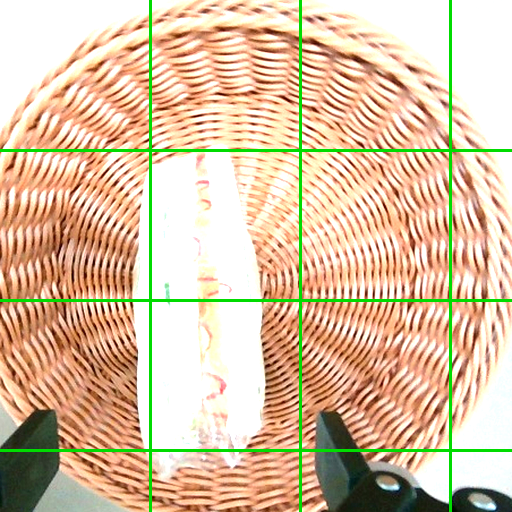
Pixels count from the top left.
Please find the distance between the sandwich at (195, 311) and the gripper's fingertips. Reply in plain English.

Estimated at 41 millimetres.

